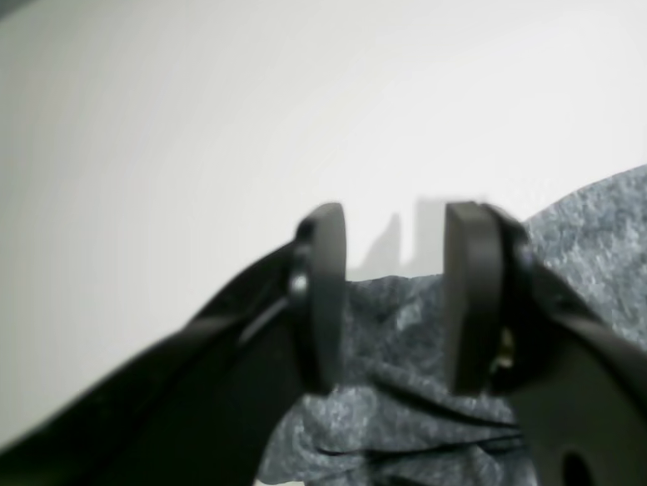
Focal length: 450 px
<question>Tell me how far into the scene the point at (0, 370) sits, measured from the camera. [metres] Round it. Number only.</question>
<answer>0.41</answer>
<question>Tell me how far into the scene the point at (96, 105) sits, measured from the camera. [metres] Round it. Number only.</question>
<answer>0.40</answer>
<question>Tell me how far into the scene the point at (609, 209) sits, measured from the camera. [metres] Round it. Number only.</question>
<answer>0.19</answer>
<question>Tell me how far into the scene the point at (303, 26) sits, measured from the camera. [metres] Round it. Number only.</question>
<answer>0.31</answer>
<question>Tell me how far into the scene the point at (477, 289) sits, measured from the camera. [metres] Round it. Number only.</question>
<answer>0.09</answer>
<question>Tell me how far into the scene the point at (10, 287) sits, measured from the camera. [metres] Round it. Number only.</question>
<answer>0.42</answer>
